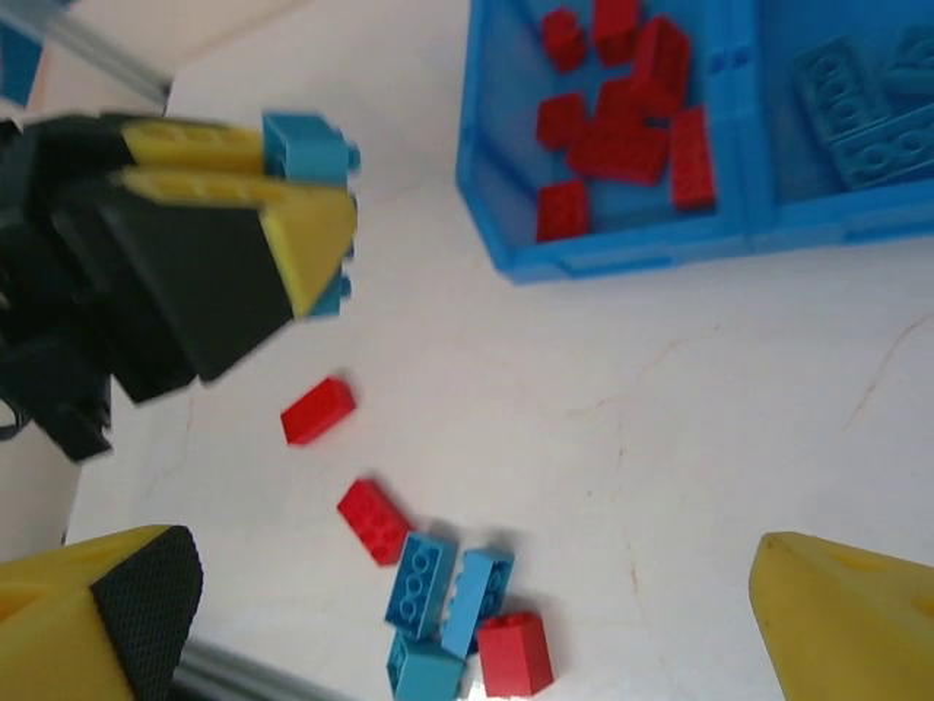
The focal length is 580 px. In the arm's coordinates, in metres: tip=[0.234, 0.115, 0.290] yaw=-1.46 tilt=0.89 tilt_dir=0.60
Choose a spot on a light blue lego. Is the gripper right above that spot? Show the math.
Light blue lego: at (482, 583)
Spot straight below the gripper: (717, 531)
Error right in the image ≈ -0.137 m
Error up in the image ≈ -0.032 m
Image right, in the arm's axes = (cos(yaw), sin(yaw)) = (cos(-1.46), sin(-1.46)) = (0.111, -0.994)
Image up, in the arm's axes = (-sin(yaw), cos(yaw)) = (0.994, 0.111)
Move = error right × image right + error up × image up = -0.137 × (0.111, -0.994) + (-0.032) × (0.994, 0.111) = (-0.047, 0.133) m
Goal = tip + move = (0.234, 0.115) + (-0.047, 0.133) = (0.187, 0.248) m
Distance to move = √((-0.047)² + 0.133²) = 0.141 m
Lined up (within 0.02 m)? 0.141 ≥ 0.02, so no
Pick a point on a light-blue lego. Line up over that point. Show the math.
Light-blue lego: at (423, 671)
Spot straight below the gripper: (717, 531)
Error right in the image ≈ -0.181 m
Error up in the image ≈ -0.089 m
Image right, in the arm's axes = (cos(yaw), sin(yaw)) = (cos(-1.46), sin(-1.46)) = (0.111, -0.994)
Image up, in the arm's axes = (-sin(yaw), cos(yaw)) = (0.994, 0.111)
Move = error right × image right + error up × image up = -0.181 × (0.111, -0.994) + (-0.089) × (0.994, 0.111) = (-0.109, 0.170) m
Goal = tip + move = (0.234, 0.115) + (-0.109, 0.170) = (0.125, 0.285) m
Distance to move = √((-0.109)² + 0.170²) = 0.202 m
Lined up already (within 0.02 m)? 0.202 ≥ 0.02, so no
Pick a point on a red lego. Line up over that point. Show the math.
Red lego: at (514, 646)
Spot straight below the gripper: (717, 531)
Error right in the image ≈ -0.115 m
Error up in the image ≈ -0.067 m
Image right, in the arm's axes = (cos(yaw), sin(yaw)) = (cos(-1.46), sin(-1.46)) = (0.111, -0.994)
Image up, in the arm's axes = (-sin(yaw), cos(yaw)) = (0.994, 0.111)
Move = error right × image right + error up × image up = -0.115 × (0.111, -0.994) + (-0.067) × (0.994, 0.111) = (-0.079, 0.107) m
Goal = tip + move = (0.234, 0.115) + (-0.079, 0.107) = (0.155, 0.222) m
Distance to move = √((-0.079)² + 0.107²) = 0.133 m
Lined up already (within 0.02 m)? 0.133 ≥ 0.02, so no
